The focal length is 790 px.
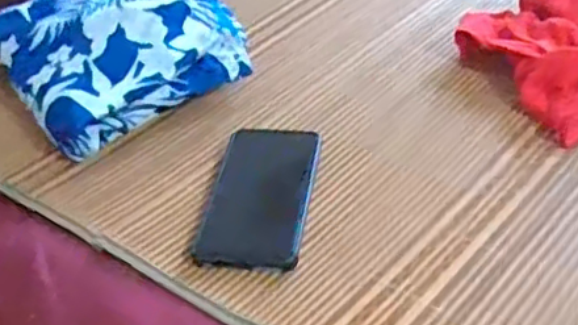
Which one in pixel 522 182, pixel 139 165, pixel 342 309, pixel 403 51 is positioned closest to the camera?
pixel 342 309

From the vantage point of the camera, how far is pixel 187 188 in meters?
0.645

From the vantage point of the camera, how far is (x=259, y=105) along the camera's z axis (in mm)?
720

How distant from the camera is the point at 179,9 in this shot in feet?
2.371

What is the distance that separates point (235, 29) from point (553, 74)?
30.3cm

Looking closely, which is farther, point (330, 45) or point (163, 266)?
point (330, 45)

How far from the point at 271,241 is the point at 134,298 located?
0.356 feet

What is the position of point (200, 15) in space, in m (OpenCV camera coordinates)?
(-0.082, -0.136, 0.734)

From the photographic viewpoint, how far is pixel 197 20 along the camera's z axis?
2.360 feet

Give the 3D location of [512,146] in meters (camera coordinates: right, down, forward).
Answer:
(0.186, -0.013, 0.649)

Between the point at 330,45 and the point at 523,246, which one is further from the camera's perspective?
the point at 330,45

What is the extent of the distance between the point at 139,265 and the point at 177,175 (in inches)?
4.33

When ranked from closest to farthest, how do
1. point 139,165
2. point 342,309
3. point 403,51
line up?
point 342,309
point 139,165
point 403,51

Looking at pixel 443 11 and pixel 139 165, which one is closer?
pixel 139 165

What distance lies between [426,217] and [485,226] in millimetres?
45

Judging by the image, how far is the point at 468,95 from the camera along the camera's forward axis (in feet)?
2.361

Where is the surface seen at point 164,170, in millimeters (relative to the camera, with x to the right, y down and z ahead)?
(-103, 7, 665)

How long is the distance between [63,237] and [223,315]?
16.5cm

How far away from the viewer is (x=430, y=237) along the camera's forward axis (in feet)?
1.884

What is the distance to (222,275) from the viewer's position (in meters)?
0.562

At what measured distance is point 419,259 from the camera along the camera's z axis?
0.559 meters

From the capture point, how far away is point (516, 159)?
2.077 ft
